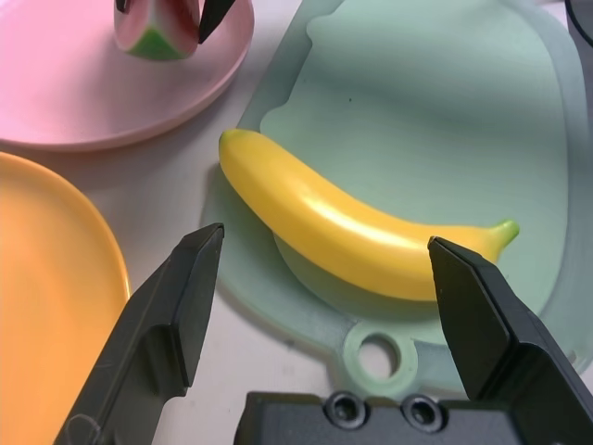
Can you tell me which is farther away, the point at 33,162 or the point at 502,14?
A) the point at 33,162
B) the point at 502,14
B)
Range to the point at 512,125?
A) 0.236m
B) 0.870m
C) 1.670m
D) 0.453m
A)
please estimate depth for the point at 332,146
A) 0.123m
B) 0.220m
C) 0.393m
B)
How far from the camera would you say the point at 507,88 is?
A) 0.173m
B) 0.251m
B)
How far into the scene is the point at 408,83, counting from the camera?
A) 0.250m
B) 0.171m
C) 0.117m
D) 0.364m
A)
distance from the point at 512,125 to the point at 33,162?
A) 0.145m
B) 0.074m
C) 0.281m
C)
Checking: how far is the point at 507,88 from the point at 408,83?
A) 0.070m
B) 0.132m
A)
Looking at this photo, what's the depth of the point at 334,34?
A) 0.060m
B) 0.126m
C) 0.265m
D) 0.029m
C)
